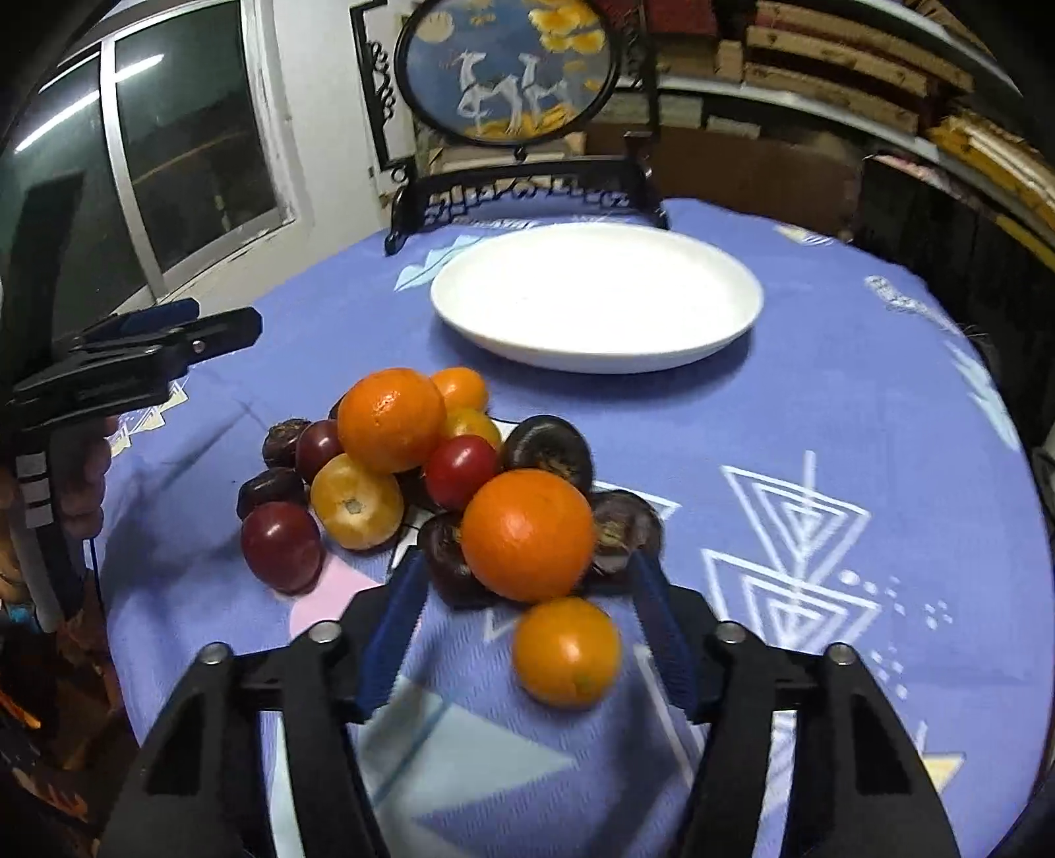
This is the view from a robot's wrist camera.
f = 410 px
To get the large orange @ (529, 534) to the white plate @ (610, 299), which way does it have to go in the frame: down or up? up
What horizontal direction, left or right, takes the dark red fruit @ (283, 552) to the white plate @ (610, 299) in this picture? right
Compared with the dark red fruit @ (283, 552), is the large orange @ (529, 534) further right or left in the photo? right
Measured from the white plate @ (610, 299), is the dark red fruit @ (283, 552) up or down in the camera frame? down
